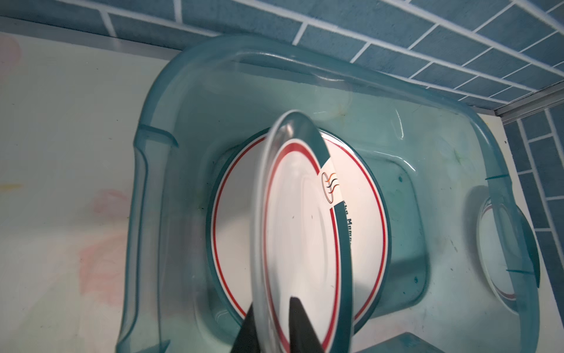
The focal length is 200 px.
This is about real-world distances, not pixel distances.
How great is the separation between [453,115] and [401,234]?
0.149 m

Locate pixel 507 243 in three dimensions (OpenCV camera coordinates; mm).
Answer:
(264, 57, 224)

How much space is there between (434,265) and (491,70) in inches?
12.25

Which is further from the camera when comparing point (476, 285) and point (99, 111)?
point (476, 285)

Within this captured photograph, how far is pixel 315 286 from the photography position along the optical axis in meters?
0.165

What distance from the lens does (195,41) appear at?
21.4cm

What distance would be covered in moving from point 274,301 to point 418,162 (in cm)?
31.3

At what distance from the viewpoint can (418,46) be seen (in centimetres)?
25.7

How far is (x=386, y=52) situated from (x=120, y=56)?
0.999ft

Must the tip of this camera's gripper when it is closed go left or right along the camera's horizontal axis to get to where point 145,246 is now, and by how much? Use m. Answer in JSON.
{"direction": "left", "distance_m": 0.061}

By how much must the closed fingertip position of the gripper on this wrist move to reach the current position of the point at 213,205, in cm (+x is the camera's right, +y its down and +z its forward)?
(-5.1, -3.8, 6.7)

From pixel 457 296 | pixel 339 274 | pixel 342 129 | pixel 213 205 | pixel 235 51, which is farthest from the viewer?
pixel 457 296

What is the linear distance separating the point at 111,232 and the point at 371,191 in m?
0.255

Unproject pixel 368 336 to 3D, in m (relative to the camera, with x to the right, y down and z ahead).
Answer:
(0.106, 0.157, 0.226)

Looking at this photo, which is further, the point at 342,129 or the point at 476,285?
the point at 476,285

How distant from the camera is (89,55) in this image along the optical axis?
175 mm

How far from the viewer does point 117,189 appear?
0.538 ft

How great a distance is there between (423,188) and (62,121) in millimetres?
425

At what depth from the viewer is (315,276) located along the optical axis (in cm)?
16.8

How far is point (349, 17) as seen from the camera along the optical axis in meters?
0.207

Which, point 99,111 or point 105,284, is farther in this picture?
point 99,111

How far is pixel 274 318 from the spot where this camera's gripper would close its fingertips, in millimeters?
12

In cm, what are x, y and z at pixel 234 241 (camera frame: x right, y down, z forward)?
(-3.4, 4.0, 16.2)

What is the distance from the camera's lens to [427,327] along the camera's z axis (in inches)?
10.05

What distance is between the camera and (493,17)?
0.751ft

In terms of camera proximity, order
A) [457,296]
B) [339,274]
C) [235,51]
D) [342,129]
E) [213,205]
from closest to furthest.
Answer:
[235,51] → [213,205] → [339,274] → [342,129] → [457,296]

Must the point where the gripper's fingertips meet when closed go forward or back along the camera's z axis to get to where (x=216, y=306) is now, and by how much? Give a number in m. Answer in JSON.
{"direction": "forward", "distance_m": 0.077}
